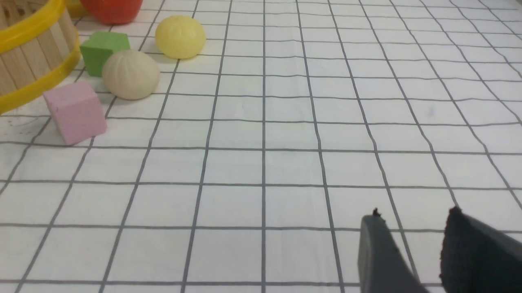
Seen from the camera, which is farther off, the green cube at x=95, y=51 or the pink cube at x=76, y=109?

green cube

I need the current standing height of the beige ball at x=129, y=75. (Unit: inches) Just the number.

1.5

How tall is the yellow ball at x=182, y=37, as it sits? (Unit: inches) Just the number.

1.5

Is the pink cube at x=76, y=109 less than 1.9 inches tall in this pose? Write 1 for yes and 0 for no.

1

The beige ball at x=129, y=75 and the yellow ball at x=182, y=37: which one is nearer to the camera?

beige ball

